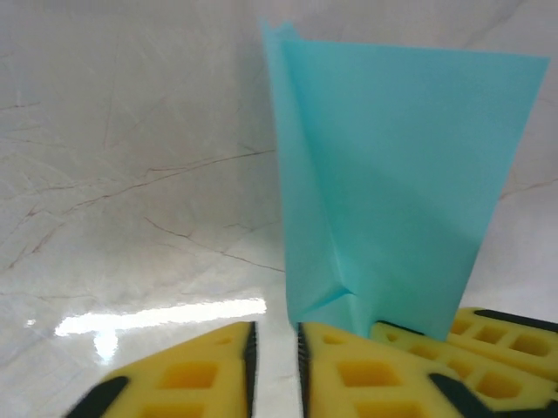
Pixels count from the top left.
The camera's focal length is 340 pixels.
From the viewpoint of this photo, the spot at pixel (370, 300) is 135 millimeters away.
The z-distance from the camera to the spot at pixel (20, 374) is 117 millimeters.
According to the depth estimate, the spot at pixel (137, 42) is 108 millimeters from the camera.
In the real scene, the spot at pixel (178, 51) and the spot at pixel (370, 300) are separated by 114 millimeters, point to point.
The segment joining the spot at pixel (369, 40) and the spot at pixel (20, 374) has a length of 175 millimeters.
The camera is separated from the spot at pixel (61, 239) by 113 millimeters.
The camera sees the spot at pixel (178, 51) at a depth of 112 millimeters.
